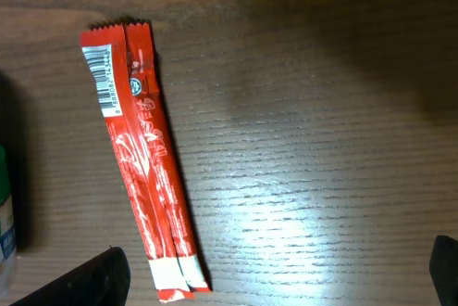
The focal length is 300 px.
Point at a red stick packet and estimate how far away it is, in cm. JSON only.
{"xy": [117, 46], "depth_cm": 13.6}
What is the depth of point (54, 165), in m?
0.170
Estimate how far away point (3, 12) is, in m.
0.146
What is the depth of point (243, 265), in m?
0.176
